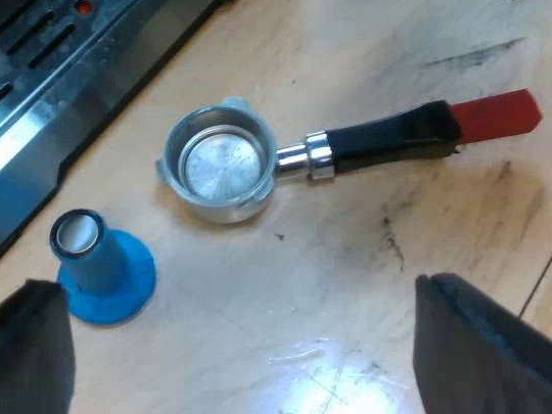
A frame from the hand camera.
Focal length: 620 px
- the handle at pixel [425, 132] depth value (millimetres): 332
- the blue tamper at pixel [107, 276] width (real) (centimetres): 4.9
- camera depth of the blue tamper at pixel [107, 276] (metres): 0.292
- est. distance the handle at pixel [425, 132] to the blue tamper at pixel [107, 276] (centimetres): 18.1
